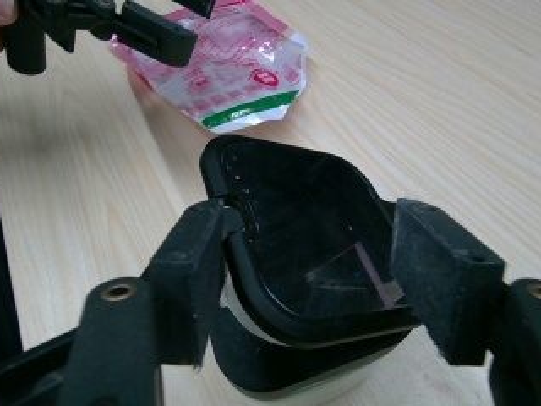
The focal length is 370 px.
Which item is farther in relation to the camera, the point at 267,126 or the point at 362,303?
the point at 267,126

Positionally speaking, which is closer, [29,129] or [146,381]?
[146,381]

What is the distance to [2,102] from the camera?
1.103 ft

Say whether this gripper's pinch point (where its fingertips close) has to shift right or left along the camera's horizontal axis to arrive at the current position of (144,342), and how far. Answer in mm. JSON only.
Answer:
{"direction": "left", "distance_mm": 30}

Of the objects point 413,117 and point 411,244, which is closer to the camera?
point 411,244

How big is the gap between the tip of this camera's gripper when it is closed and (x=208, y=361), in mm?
123

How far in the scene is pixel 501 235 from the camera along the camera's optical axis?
0.779 ft

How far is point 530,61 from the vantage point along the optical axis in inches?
14.00

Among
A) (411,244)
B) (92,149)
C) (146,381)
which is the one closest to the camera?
(146,381)

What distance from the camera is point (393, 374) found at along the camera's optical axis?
190 millimetres

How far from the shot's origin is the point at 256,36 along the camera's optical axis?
0.320 metres

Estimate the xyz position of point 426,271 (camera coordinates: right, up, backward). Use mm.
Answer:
(36, -16, -83)

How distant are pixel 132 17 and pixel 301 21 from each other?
0.256 m

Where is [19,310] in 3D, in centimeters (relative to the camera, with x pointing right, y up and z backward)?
(-14.7, -6.3, -21.8)

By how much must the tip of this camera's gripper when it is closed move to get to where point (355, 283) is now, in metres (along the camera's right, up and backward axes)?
(0.015, -0.018, -0.001)

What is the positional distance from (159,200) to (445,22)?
1.200ft

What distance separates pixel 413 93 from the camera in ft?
1.075

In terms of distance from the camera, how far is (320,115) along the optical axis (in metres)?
0.313

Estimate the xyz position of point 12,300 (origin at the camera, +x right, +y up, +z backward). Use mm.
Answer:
(-211, -80, -304)

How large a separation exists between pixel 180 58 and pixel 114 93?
160 millimetres

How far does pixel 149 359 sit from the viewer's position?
0.052m

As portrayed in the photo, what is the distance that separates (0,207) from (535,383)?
315 mm

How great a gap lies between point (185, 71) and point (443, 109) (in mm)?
225

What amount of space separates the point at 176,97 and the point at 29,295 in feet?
0.562

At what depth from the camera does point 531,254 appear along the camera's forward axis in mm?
229

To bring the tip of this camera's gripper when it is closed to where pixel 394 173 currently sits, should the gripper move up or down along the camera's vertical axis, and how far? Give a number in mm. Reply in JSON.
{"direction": "up", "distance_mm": 29}

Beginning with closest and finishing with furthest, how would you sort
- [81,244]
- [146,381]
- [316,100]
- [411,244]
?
[146,381]
[411,244]
[81,244]
[316,100]
